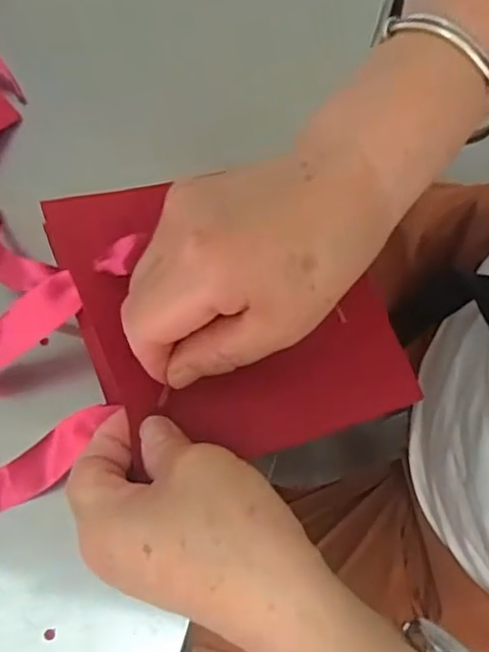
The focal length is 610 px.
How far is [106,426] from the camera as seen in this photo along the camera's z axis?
25.3 cm

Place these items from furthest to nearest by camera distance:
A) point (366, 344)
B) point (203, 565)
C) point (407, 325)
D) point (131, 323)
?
point (407, 325) → point (366, 344) → point (131, 323) → point (203, 565)

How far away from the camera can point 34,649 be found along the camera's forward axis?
250 millimetres

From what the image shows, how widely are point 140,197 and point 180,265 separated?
9.7cm

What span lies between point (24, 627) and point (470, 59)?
0.968 ft

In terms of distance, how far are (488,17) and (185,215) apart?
5.46 inches

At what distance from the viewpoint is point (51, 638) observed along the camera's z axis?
25.2 centimetres

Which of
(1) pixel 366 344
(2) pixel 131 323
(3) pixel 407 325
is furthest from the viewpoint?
(3) pixel 407 325

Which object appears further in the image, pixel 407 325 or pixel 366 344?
pixel 407 325

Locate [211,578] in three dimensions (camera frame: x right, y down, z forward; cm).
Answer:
(-1.1, 8.2, 18.4)

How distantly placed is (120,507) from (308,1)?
1.380 feet

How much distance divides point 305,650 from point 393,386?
145mm

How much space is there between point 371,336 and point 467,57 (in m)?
0.11

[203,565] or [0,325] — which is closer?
[203,565]

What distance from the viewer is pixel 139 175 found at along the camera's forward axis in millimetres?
524

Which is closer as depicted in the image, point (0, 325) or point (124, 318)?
point (124, 318)

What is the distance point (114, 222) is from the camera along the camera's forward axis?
0.30 meters

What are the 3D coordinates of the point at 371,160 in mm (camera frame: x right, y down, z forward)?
(46, -56, 243)

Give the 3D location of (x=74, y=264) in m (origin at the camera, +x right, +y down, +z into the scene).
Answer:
(-0.077, -0.023, 0.287)

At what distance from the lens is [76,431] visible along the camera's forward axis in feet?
0.88

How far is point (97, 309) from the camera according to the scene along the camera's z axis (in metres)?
0.28

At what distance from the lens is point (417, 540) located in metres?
0.43

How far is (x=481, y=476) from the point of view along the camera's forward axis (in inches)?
13.31
